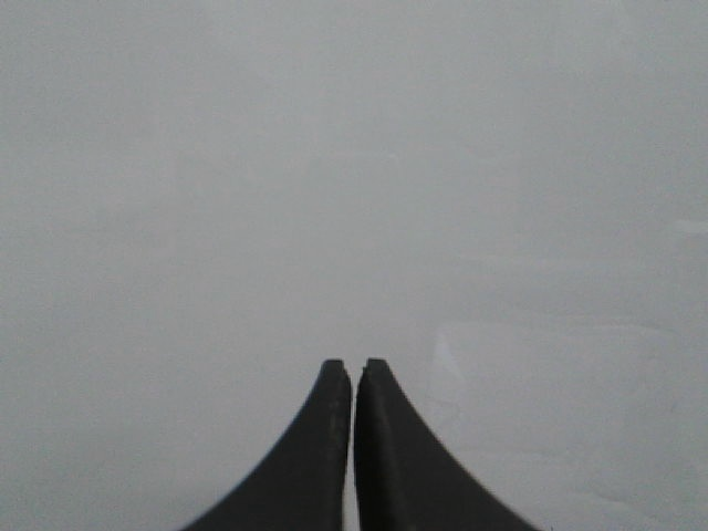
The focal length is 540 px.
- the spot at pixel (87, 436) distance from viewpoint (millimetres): 263
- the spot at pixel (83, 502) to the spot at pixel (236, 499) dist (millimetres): 245
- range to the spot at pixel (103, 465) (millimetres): 262
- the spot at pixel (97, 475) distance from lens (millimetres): 262
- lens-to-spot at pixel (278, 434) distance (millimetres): 263
